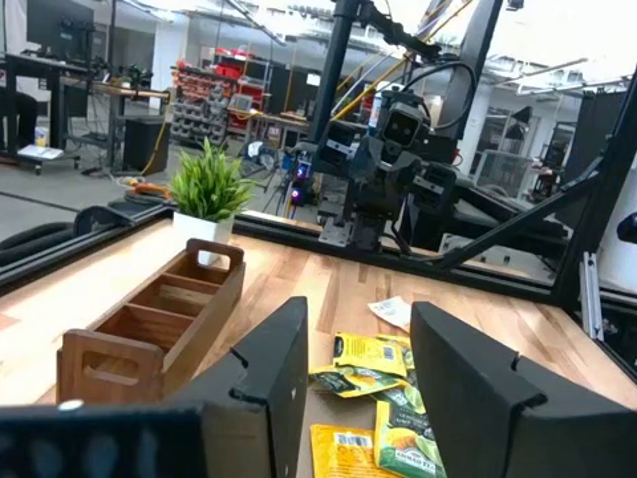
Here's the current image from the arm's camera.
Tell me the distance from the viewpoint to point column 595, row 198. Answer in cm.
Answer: 68.6 centimeters.
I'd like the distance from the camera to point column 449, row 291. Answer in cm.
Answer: 75.0 centimeters.
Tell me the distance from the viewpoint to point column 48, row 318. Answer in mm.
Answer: 432 millimeters.
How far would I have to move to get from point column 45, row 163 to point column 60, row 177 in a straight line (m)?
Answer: 0.410 meters.
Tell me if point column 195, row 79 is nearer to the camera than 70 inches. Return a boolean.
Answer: False
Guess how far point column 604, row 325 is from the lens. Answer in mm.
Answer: 734 millimeters.
